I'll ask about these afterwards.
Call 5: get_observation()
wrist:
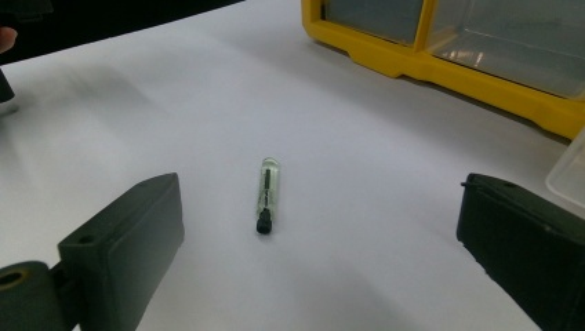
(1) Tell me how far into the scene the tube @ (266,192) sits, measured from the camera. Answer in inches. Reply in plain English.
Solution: 7.0 in from the camera.
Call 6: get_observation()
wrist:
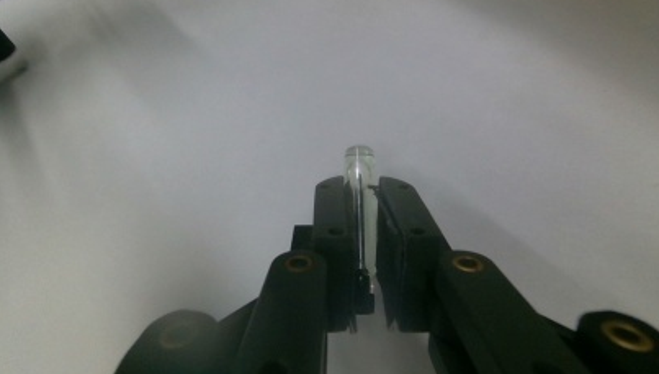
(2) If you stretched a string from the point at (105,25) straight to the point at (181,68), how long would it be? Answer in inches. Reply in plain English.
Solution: Just about 3.6 in.
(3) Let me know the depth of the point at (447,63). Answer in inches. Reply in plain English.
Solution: Its depth is about 6.2 in.
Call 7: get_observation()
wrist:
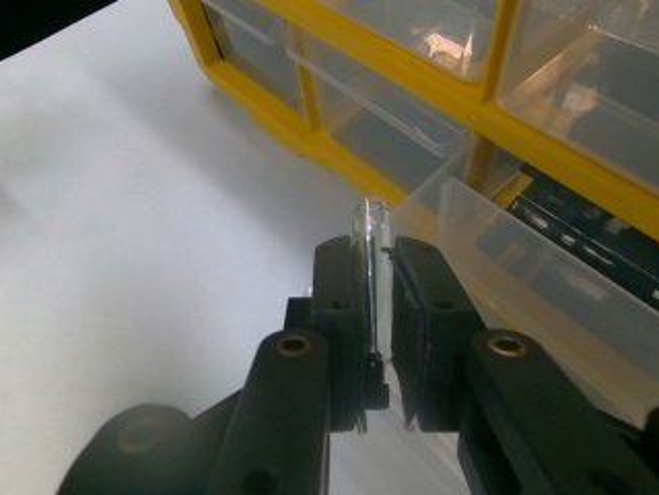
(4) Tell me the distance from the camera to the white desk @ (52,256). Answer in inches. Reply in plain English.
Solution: 12.0 in or so.
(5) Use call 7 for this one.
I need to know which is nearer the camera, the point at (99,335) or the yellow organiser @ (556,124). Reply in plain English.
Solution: The yellow organiser @ (556,124) is closest.
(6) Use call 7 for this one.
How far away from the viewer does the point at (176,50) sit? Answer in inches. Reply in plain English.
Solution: Maybe 16.1 in.
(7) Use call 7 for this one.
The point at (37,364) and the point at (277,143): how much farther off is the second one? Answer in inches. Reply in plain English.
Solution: The point at (277,143) is 2.6 in farther back.
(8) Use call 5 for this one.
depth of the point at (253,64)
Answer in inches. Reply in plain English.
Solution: Estimated at 12.0 in.
